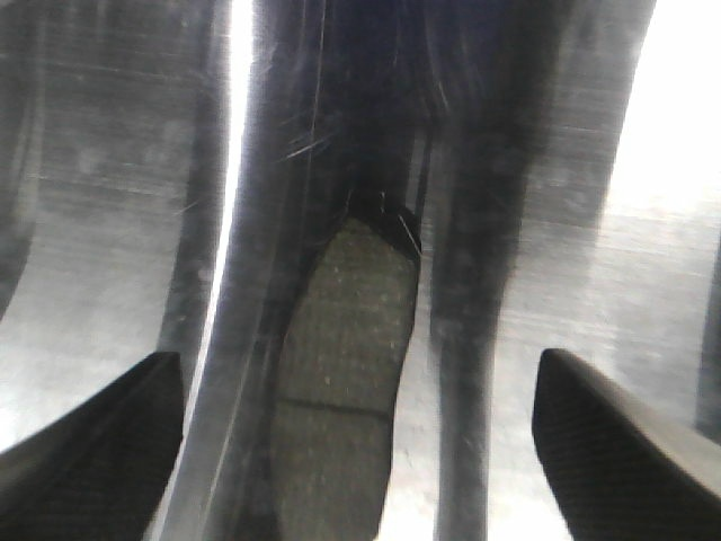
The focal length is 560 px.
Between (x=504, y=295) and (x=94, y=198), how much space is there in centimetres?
12.8

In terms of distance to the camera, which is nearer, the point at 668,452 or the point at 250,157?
the point at 668,452

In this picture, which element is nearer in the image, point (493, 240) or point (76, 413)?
point (76, 413)

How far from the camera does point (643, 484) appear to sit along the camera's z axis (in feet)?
0.26

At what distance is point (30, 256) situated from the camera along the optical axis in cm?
17.4

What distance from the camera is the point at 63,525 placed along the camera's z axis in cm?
7.2

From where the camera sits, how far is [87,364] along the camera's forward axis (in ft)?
0.57

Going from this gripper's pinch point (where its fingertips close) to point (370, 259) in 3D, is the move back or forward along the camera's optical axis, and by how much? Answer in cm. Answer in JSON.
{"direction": "forward", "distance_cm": 3.3}

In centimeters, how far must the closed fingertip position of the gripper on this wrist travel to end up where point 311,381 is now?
4.2

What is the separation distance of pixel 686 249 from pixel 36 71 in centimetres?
20.0

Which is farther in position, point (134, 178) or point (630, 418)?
point (134, 178)

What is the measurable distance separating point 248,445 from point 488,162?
0.11m

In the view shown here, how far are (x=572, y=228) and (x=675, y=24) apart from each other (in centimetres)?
6.3

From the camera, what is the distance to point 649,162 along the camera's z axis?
0.524 ft

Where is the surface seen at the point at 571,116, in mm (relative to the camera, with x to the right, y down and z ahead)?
(60, -39, 161)

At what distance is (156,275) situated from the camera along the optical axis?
172 millimetres

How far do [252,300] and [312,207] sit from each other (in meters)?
0.03

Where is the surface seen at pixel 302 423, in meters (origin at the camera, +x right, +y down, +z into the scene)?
(-0.017, 0.049, 0.161)

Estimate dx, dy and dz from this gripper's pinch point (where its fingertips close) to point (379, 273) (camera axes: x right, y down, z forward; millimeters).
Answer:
(5, -24, 33)

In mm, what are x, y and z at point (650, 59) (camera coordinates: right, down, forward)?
(82, -55, 158)

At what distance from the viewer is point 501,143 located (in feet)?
0.53

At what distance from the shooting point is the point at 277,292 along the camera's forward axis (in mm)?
169

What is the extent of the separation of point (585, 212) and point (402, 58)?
69mm

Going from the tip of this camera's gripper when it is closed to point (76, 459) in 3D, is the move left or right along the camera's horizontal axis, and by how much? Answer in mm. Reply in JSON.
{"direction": "left", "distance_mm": 38}

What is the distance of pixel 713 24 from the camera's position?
0.513 feet
